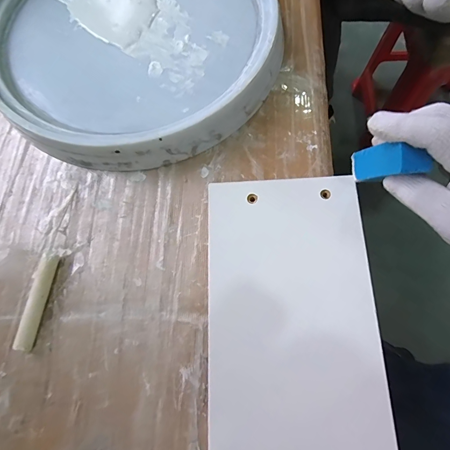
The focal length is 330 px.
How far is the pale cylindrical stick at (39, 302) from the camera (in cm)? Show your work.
Opposite edges: (51, 253), (21, 351)
Real span ≈ 8.3 cm
Apparent span = √((51 − 21)² + (351 − 253)²) = 102 px
Distance from the camera = focal length × real span / apparent span = 330 × 8.3 / 102 = 26.9 cm
